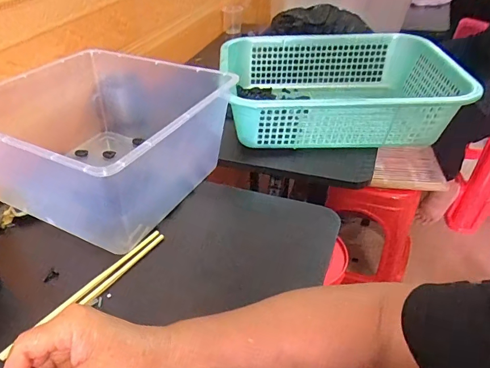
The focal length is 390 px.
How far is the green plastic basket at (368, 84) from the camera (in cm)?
67.9
